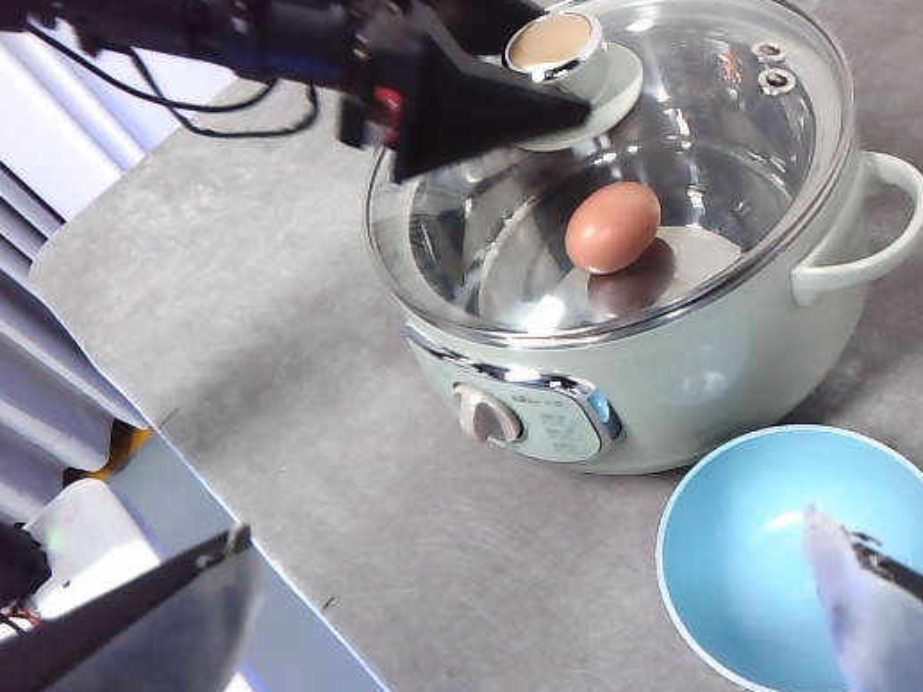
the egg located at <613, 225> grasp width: 58 mm
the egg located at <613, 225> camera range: 430 mm
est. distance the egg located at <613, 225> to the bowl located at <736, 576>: 191 mm
